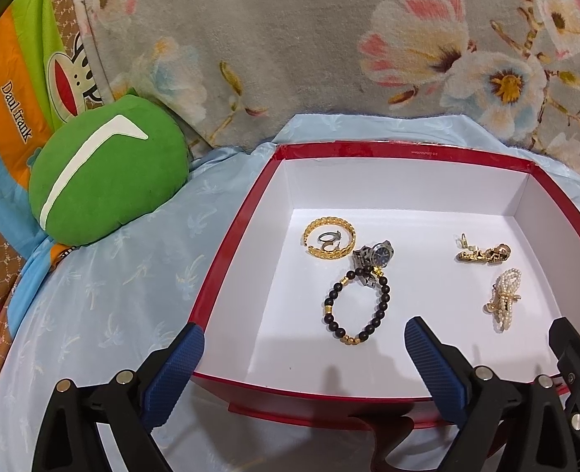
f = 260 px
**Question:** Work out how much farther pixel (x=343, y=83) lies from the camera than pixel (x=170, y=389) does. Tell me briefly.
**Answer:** Around 28.7 cm, I think.

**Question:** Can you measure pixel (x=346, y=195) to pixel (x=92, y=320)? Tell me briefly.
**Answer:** Estimated: 35.8 cm.

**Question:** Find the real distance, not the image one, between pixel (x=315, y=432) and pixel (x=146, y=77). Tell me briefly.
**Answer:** 59.3 cm

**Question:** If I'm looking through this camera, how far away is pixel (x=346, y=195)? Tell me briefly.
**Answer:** It's roughly 30.3 cm from the lens.

